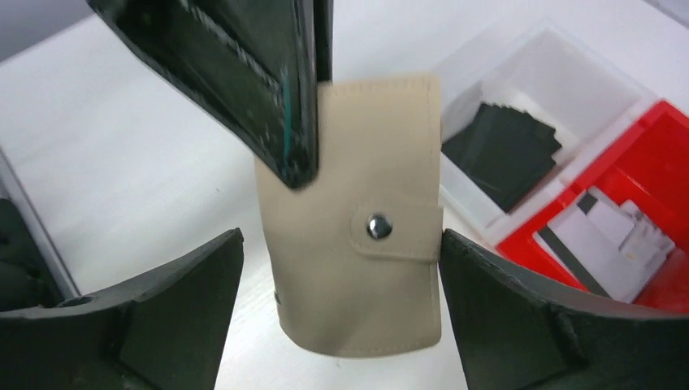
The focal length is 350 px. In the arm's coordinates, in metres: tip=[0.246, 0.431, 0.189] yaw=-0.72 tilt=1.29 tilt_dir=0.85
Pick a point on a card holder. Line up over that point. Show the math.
Card holder: at (357, 296)
Going straight down, the gripper lands at: (339, 235)
Error right in the picture ≈ 0.008 m
Error up in the picture ≈ -0.026 m
Picture right, in the arm's axes = (cos(yaw), sin(yaw)) = (cos(-0.72), sin(-0.72)) = (0.752, -0.659)
Picture up, in the arm's axes = (-sin(yaw), cos(yaw)) = (0.659, 0.752)
Move = error right × picture right + error up × picture up = 0.008 × (0.752, -0.659) + (-0.026) × (0.659, 0.752) = (-0.011, -0.025) m
Goal = tip + move = (0.246, 0.431) + (-0.011, -0.025) = (0.235, 0.406) m
Distance to move = √((-0.011)² + (-0.025)²) = 0.027 m
Lined up to begin with (within 0.02 m)? 0.027 ≥ 0.02, so no
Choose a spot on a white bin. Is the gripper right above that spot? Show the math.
White bin: at (543, 76)
Going straight down, the gripper lands at: (339, 235)
Error right in the picture ≈ 0.207 m
Error up in the picture ≈ 0.207 m
Picture right, in the arm's axes = (cos(yaw), sin(yaw)) = (cos(-0.72), sin(-0.72)) = (0.752, -0.659)
Picture up, in the arm's axes = (-sin(yaw), cos(yaw)) = (0.659, 0.752)
Move = error right × picture right + error up × picture up = 0.207 × (0.752, -0.659) + 0.207 × (0.659, 0.752) = (0.292, 0.019) m
Goal = tip + move = (0.246, 0.431) + (0.292, 0.019) = (0.538, 0.450) m
Distance to move = √(0.292² + 0.019²) = 0.293 m
Lined up (within 0.02 m)? 0.293 ≥ 0.02, so no
